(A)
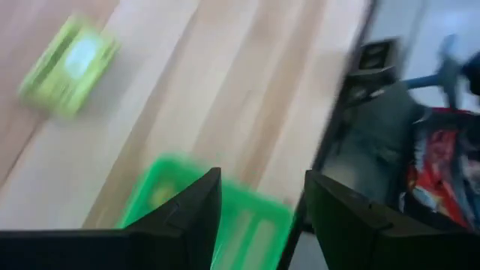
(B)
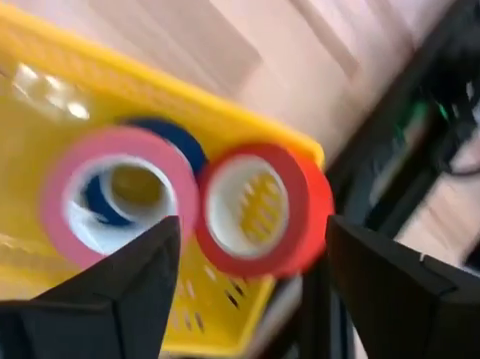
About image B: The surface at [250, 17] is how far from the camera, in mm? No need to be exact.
about 185 mm
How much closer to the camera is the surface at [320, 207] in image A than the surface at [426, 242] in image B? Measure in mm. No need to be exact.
213 mm
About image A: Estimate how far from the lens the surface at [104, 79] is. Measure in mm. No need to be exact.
about 194 mm
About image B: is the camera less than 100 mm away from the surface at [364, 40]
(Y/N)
N
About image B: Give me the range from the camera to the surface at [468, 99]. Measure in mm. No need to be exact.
about 200 mm
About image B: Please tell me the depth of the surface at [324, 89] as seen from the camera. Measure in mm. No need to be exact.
about 215 mm
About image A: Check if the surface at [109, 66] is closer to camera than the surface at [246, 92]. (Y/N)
Y
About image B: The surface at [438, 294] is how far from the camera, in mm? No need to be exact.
about 60 mm
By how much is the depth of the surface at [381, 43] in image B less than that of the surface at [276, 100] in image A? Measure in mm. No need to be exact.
93 mm
